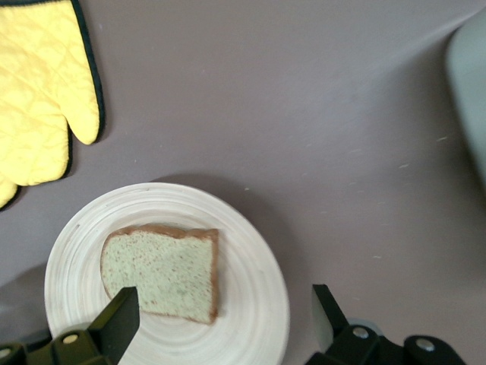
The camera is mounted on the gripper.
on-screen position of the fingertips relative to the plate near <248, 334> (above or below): above
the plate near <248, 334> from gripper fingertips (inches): 9
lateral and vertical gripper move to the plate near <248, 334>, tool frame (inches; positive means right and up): 1, -6
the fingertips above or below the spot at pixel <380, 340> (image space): above
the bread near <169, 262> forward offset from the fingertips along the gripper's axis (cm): 18
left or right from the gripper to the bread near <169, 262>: left
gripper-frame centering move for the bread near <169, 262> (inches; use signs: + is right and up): -3, -2
